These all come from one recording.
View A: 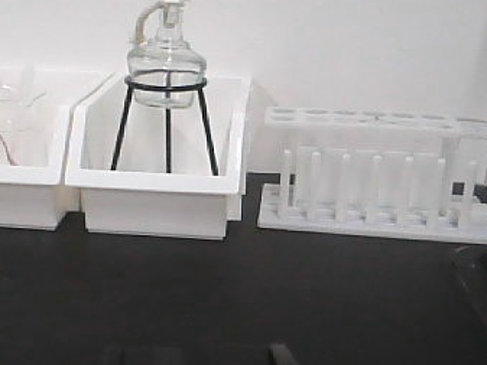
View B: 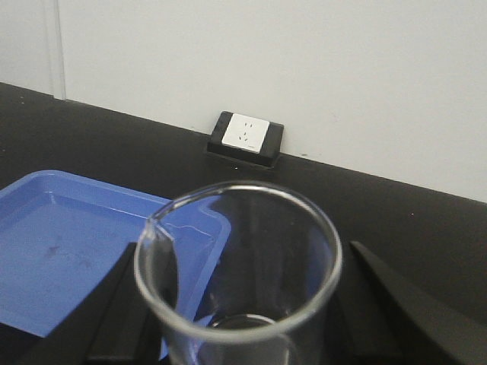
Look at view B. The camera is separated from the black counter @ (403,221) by 68 cm.
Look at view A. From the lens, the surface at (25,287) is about 55 cm away.
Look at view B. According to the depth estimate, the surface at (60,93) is 97 cm from the camera.
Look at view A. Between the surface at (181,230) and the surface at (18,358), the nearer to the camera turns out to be the surface at (18,358).
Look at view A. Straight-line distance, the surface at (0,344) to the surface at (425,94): 54 cm.
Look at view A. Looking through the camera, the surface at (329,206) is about 71 cm away.
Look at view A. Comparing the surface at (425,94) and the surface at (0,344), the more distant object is the surface at (425,94).
